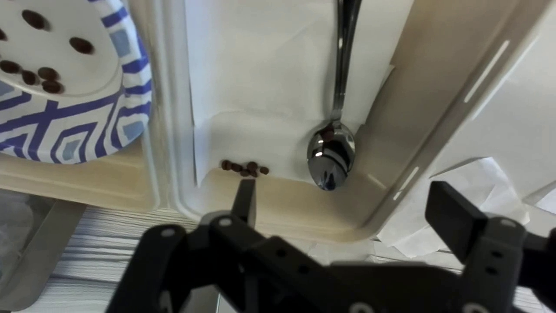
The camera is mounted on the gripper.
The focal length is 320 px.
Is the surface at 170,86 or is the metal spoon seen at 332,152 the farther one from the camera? metal spoon seen at 332,152
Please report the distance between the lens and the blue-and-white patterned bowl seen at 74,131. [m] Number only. 0.197
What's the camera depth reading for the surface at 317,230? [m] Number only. 0.260
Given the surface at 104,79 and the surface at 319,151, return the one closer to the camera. surface at 104,79
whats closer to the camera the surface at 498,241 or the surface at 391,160 surface at 498,241
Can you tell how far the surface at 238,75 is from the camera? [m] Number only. 0.199
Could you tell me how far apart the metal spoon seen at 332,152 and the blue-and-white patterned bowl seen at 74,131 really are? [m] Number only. 0.168
